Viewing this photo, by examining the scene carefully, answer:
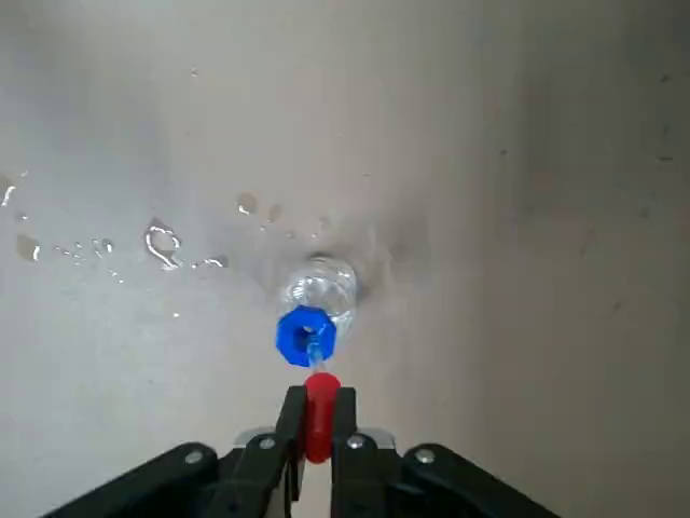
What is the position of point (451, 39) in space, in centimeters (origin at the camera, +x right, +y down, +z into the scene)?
(7.5, -15.8, 29.7)

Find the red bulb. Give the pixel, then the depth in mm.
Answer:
(316, 416), 139 mm

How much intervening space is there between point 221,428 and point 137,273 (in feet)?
0.515

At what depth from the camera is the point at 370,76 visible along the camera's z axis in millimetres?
305

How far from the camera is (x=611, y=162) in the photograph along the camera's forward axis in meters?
0.309

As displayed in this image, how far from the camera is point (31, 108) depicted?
32.4cm

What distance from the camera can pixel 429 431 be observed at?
1.197ft

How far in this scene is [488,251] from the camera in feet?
1.077

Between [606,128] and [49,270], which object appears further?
[49,270]

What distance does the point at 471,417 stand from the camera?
360 millimetres

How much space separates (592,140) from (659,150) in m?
0.049

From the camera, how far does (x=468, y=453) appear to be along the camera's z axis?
36.7 centimetres

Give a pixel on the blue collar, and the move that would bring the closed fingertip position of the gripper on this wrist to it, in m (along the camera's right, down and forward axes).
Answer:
(305,332), offset (-0.015, -0.013, 0.088)

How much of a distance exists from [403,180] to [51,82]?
0.282 meters

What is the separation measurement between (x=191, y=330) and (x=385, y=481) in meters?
0.300

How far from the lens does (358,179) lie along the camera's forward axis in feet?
1.055

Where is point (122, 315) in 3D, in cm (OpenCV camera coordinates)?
(-19.3, 4.7, 35.8)

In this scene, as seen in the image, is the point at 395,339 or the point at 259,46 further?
the point at 395,339

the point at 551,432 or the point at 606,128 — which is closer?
the point at 606,128
